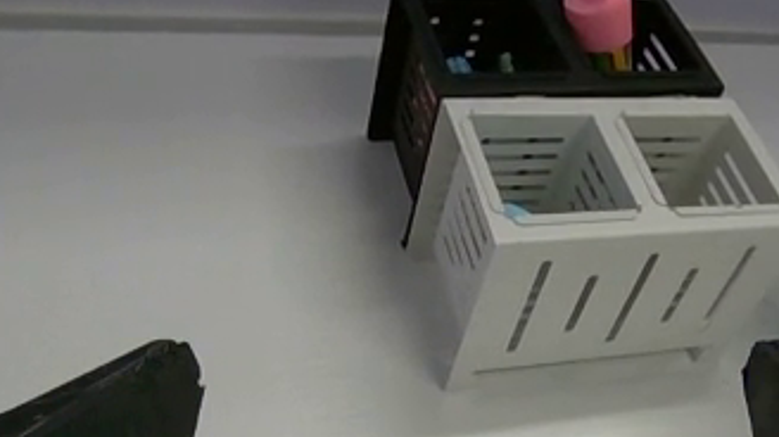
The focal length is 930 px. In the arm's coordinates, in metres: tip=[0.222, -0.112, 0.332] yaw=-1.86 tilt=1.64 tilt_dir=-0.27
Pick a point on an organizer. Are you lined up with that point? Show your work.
Organizer: at (594, 243)
Going straight down, the gripper lands: below the image
Error right in the image ≈ 0.098 m
Error up in the image ≈ 0.232 m
Image right, in the arm's axes = (cos(yaw), sin(yaw)) = (cos(-1.86), sin(-1.86)) = (-0.285, -0.958)
Image up, in the arm's axes = (-sin(yaw), cos(yaw)) = (0.958, -0.285)
Move = error right · image right + error up · image up = 0.098 · (-0.285, -0.958) + 0.232 · (0.958, -0.285) = (0.194, -0.160) m
Target = tip + move = (0.222, -0.112) + (0.194, -0.160) = (0.416, -0.272) m
Length of the move = √(0.194² + (-0.160)²) = 0.251 m
Lined up (within 0.02 m)? 0.251 ≥ 0.02, so no
